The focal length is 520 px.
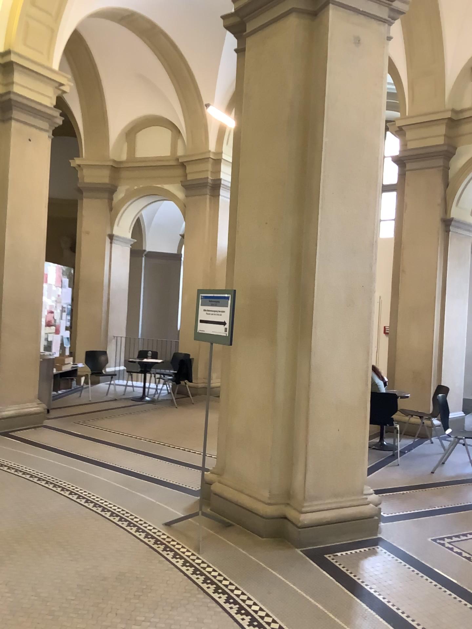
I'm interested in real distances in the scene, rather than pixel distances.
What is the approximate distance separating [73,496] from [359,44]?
14.0ft

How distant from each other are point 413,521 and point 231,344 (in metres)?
2.05

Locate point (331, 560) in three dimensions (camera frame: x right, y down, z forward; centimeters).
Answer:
(64, 166, 351)

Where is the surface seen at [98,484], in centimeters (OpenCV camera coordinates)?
(-125, 154, 470)

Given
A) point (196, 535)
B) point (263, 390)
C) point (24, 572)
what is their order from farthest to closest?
point (263, 390) > point (196, 535) > point (24, 572)

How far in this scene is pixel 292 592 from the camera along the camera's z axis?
10.1 feet

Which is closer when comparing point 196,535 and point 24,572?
point 24,572

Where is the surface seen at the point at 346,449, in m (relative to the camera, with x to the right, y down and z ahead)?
(0.85, 1.06, 4.04)

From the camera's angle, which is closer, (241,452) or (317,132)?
(317,132)

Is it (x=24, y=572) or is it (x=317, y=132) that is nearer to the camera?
(x=24, y=572)

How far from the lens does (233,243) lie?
4.37 meters

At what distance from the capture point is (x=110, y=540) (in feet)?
11.9

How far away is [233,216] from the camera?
173 inches

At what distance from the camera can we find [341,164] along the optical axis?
3941mm

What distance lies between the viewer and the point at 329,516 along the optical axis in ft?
12.7

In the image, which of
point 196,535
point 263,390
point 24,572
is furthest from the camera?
point 263,390

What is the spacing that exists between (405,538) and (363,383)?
3.88 ft

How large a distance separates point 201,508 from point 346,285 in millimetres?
2116

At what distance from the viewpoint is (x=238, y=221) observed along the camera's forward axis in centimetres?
435

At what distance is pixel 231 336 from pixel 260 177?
130 cm

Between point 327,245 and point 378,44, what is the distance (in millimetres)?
1626

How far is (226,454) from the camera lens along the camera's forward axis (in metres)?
4.28

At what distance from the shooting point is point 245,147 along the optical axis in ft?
14.3
